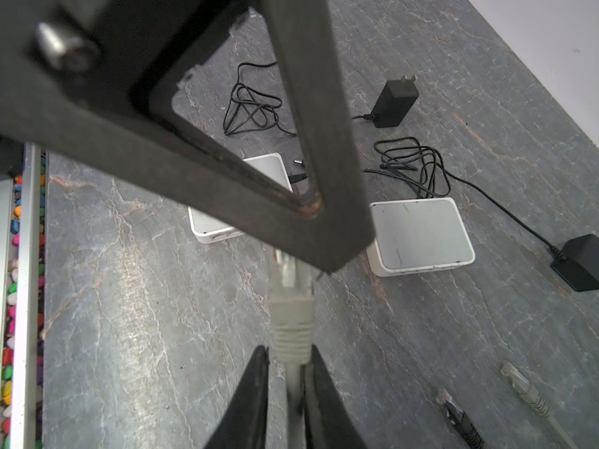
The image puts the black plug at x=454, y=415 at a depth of 22.3 centimeters.
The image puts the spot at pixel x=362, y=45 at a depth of 39.5 centimeters.
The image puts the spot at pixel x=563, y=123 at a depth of 40.0 centimeters.
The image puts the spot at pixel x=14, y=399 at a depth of 18.6 centimeters.
